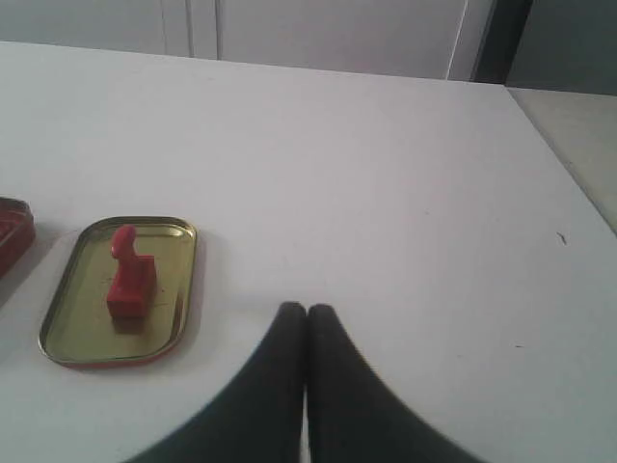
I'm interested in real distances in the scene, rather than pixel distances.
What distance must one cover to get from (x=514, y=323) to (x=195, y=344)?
0.221m

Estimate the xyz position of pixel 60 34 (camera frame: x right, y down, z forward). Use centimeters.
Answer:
(-38.5, -27.3, 74.7)

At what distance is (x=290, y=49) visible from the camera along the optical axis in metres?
0.751

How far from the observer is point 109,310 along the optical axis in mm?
320

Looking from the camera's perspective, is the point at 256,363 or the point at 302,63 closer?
the point at 256,363

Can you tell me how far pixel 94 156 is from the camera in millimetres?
478

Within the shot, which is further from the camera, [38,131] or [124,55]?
[124,55]

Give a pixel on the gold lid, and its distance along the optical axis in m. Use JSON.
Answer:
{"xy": [82, 333], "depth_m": 0.310}

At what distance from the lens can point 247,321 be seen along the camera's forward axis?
0.324 metres

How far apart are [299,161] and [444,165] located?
15.4 cm

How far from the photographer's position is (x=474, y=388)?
0.297m

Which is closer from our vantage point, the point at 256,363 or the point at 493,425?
the point at 256,363

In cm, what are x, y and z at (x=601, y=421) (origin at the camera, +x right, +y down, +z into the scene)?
(17.5, 12.6, 28.5)

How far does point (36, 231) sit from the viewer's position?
1.265 ft

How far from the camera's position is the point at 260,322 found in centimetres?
32.4

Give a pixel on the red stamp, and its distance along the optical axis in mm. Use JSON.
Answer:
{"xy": [125, 280], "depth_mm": 319}

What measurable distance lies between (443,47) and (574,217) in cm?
40.5

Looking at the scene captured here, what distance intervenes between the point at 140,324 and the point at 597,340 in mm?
312

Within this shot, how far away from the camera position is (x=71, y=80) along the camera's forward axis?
0.619 m
